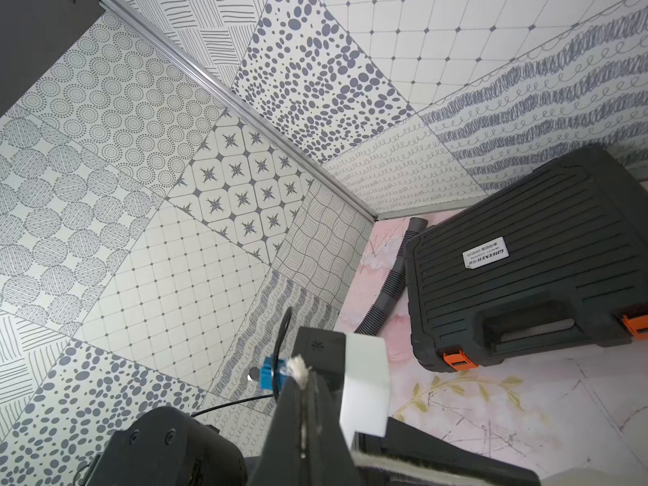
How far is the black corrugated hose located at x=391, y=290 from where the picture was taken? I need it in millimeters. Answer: It's about 706mm away.
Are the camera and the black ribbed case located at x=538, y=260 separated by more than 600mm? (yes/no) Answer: no
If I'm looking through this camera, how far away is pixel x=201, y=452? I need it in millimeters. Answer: Its depth is about 141mm.
